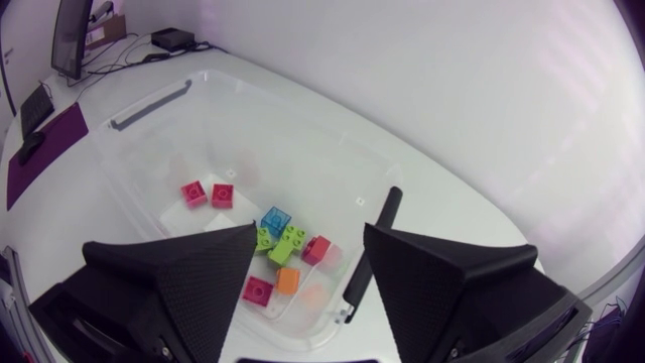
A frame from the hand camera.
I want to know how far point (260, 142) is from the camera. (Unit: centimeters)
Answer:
28.7
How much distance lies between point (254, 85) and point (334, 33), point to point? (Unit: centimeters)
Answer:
26.4
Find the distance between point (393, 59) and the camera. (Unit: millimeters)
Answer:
487
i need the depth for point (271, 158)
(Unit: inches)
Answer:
11.5
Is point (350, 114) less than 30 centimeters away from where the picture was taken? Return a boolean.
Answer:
False
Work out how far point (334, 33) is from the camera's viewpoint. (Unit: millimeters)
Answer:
527
